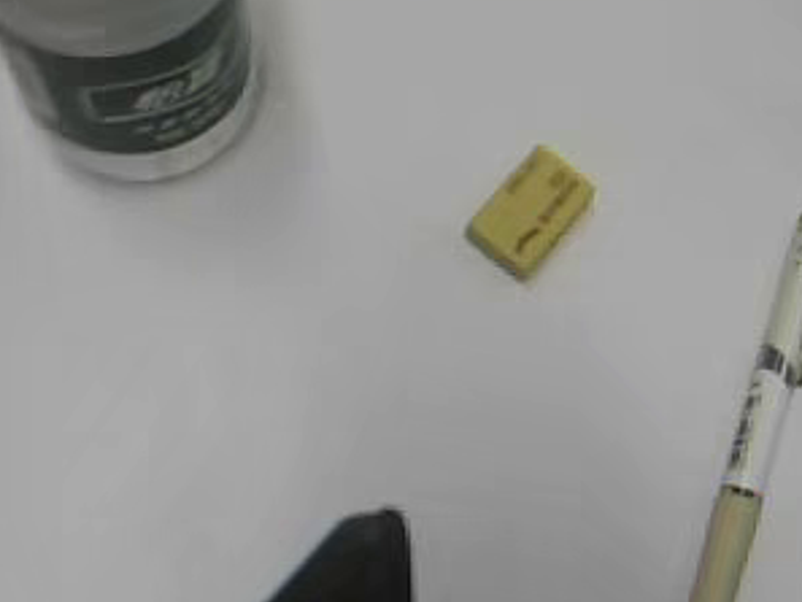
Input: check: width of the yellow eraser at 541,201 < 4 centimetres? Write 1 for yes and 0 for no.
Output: 1
